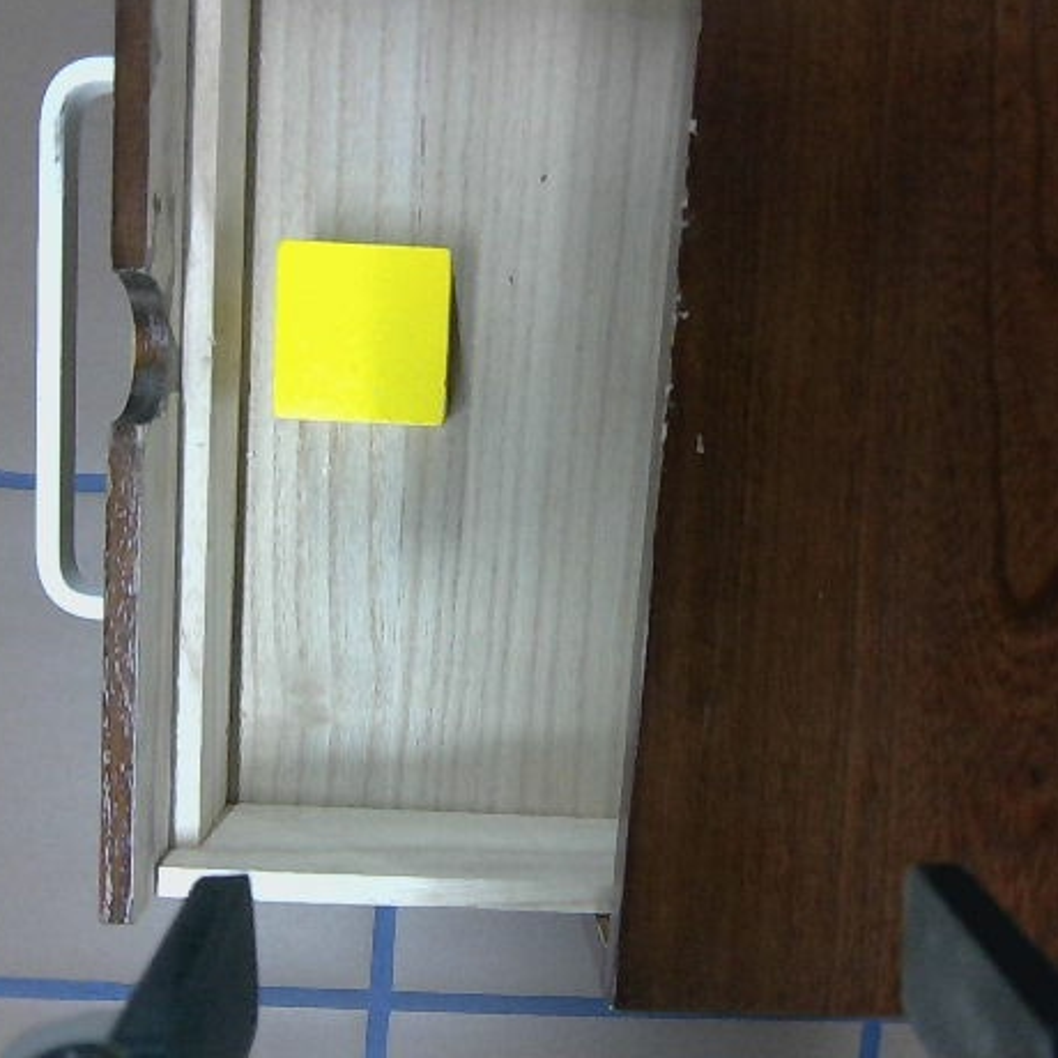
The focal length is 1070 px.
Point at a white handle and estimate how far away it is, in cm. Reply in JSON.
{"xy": [86, 79], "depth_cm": 30.2}
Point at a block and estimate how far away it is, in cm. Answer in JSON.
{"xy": [362, 323], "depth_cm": 29.5}
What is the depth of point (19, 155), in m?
0.453
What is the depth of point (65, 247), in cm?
31.1
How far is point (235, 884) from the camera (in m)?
0.141
